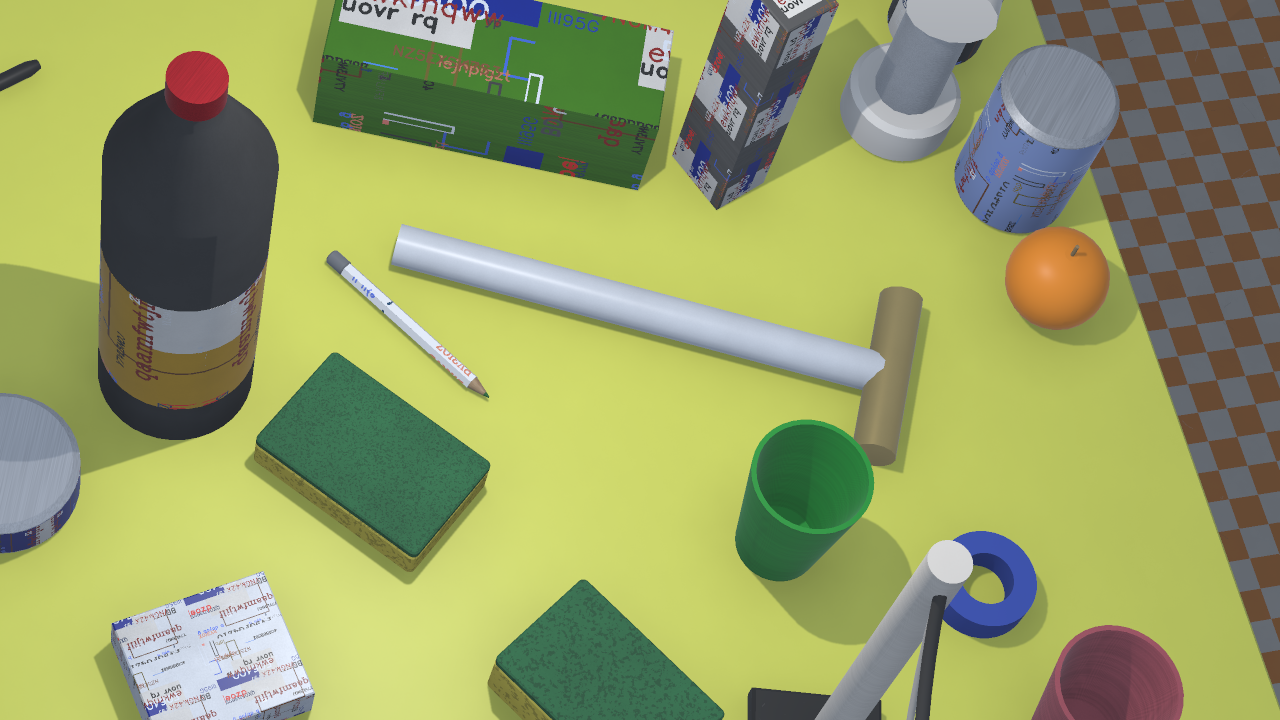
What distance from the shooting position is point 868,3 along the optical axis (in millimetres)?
1817

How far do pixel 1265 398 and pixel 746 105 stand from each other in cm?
118.0

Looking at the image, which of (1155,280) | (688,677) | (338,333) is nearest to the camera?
(688,677)

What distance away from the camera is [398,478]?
1.571 meters

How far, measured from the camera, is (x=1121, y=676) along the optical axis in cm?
157.8

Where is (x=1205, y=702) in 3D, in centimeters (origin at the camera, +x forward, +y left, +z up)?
(162.9, -33.0, -20.0)

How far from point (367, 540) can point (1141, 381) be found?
0.493m

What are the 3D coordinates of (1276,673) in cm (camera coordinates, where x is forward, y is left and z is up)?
(253.1, -57.7, -28.4)

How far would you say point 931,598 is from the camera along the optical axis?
133.3cm

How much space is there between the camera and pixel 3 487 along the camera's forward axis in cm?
151.9

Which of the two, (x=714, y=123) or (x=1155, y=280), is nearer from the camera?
(x=714, y=123)

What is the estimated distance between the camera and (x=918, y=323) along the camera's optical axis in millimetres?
1690

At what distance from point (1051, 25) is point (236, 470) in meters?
1.451

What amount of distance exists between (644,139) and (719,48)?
0.080 meters

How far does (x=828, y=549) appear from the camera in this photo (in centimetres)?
158.5

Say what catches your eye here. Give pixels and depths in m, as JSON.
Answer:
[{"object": "bottle", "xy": [183, 252], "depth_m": 1.398}, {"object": "box", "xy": [214, 657], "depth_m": 1.503}]

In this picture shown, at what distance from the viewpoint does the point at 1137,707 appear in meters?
1.577

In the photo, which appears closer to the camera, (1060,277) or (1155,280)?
(1060,277)
